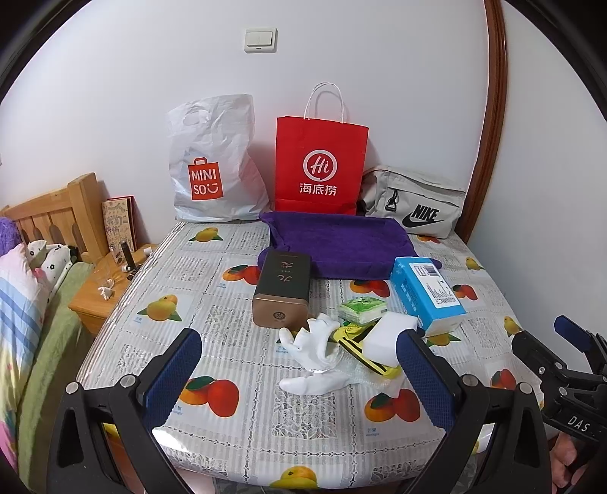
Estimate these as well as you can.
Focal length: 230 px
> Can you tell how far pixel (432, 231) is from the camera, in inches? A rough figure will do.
25
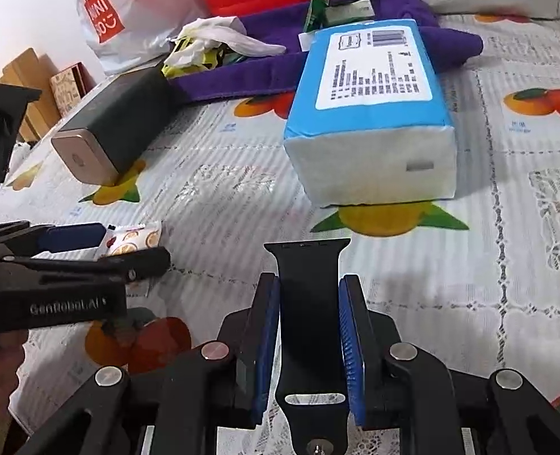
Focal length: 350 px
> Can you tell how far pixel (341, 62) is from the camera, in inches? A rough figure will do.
8
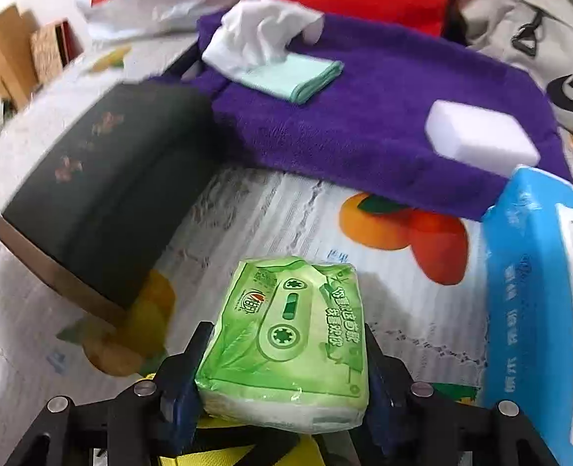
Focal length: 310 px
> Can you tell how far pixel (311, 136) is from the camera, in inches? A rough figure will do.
6
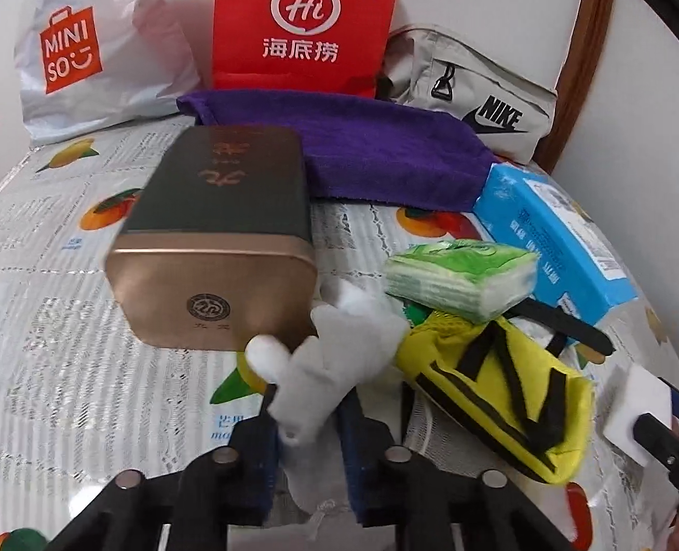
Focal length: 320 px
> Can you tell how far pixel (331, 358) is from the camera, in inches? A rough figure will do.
4
